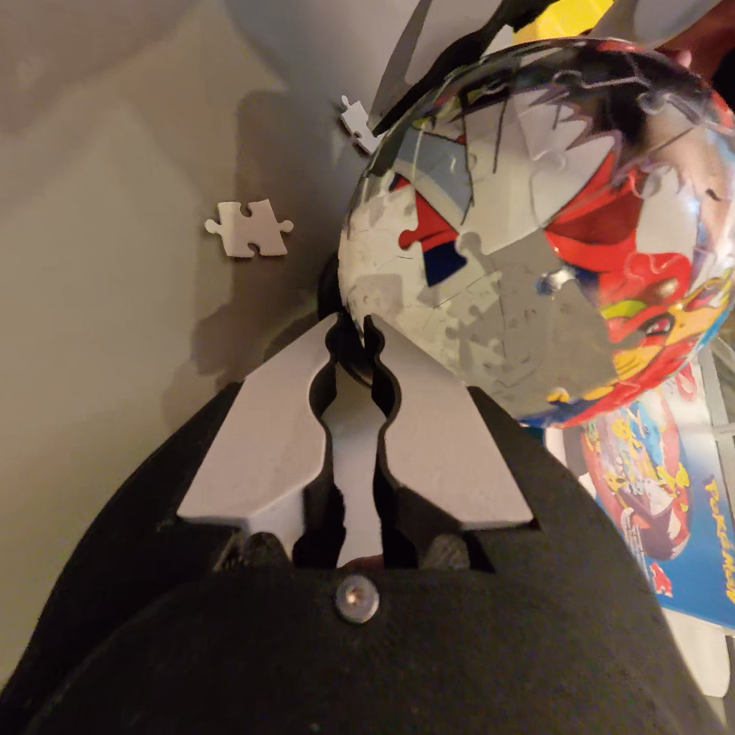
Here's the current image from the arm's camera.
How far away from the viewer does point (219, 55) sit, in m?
It's 0.170 metres away.
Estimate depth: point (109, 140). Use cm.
Somewhere near 13.2 centimetres.
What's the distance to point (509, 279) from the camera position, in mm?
Depth: 87 millimetres.
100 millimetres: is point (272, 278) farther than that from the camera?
yep
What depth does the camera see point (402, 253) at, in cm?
Depth: 9.9 centimetres.
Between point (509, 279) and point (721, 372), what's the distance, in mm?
My estimate is 4143 millimetres.
